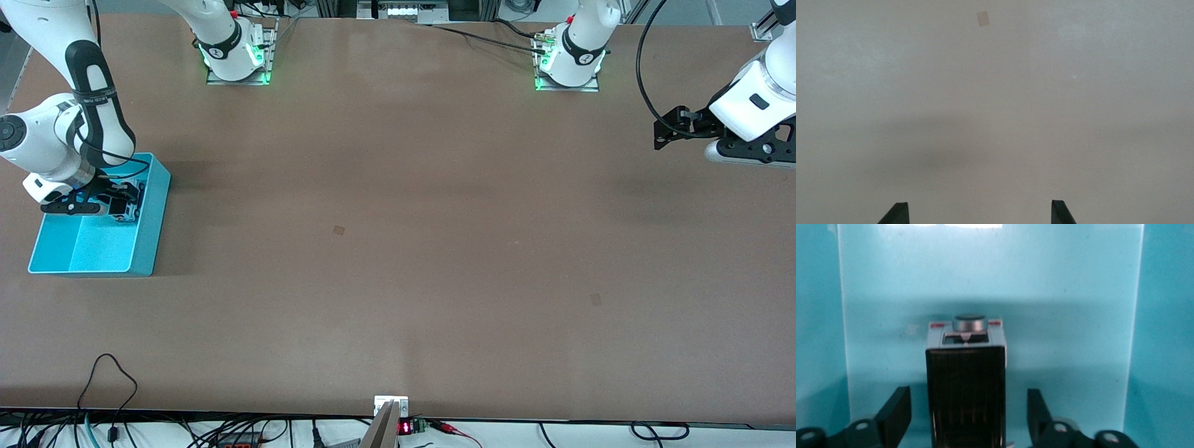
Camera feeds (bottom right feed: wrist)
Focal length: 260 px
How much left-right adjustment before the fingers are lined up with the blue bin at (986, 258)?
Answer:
0.4 in right.
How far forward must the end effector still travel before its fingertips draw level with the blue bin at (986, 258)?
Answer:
1.1 in.
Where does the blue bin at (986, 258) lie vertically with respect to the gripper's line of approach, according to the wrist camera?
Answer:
3.6 in up.
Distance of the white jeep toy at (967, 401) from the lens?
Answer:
5.6 in.
